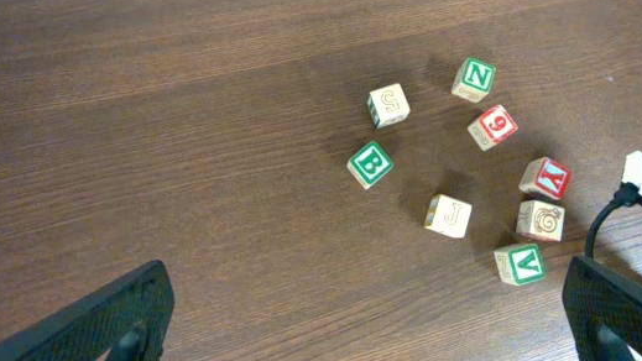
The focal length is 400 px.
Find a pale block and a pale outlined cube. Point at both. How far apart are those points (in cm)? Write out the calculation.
Pale block: pixel (448, 212), depth ≈ 35.9 cm
Pale outlined cube: pixel (520, 260), depth ≈ 35.4 cm
Offset in the image plane ≈ 7.6 cm
Depth offset = 35.9 − 35.4 = 0.5 cm
Total distance = √(offset in the image plane² + depth offset²) = √(7.6² + 0.5²) = 7.6 cm
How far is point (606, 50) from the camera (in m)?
0.46
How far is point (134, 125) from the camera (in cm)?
37.8
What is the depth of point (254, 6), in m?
0.42
